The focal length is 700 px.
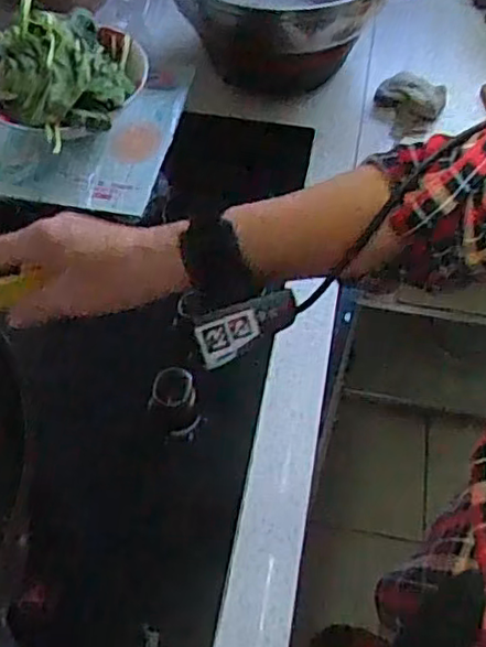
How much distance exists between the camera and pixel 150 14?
1.013m

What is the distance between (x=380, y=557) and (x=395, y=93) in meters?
0.916

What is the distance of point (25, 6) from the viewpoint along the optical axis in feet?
2.536

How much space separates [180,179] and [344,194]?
0.531 m

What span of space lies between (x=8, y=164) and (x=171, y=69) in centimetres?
24.6

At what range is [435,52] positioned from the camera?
3.415 ft

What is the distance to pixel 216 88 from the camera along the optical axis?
91.4 cm

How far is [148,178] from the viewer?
741 millimetres

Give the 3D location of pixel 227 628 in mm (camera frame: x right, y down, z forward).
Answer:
(-12, 245, 610)

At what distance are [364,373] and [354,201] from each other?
1.054 metres

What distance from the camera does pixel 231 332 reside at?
0.441m

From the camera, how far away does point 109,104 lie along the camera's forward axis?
2.310 ft

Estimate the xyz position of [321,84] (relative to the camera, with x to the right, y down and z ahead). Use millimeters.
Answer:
(108, -333, 940)

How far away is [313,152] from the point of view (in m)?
0.941

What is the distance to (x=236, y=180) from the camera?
3.092 feet

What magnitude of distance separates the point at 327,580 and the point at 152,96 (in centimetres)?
100.1

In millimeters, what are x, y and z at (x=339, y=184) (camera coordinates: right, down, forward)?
(62, -90, 440)
